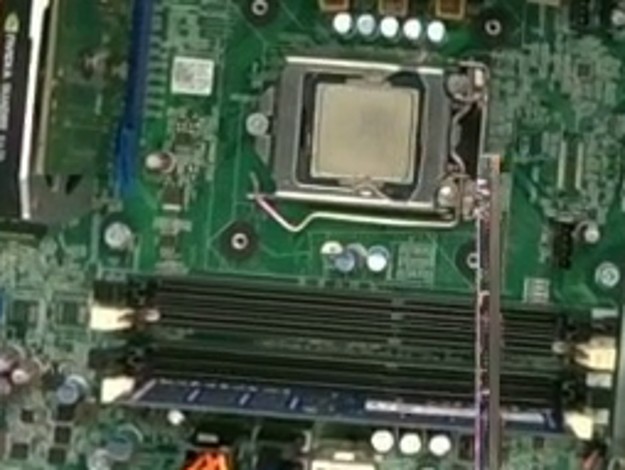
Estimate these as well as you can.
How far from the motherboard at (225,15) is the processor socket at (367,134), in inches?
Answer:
About 2.4 in.
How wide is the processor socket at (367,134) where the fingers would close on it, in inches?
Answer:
I'd say 1.8 in.
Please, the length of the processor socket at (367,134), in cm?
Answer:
It's 6.5 cm long.
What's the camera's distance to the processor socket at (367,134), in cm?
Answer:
Somewhere near 30.7 cm.
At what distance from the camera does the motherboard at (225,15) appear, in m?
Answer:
It's 0.312 m away.
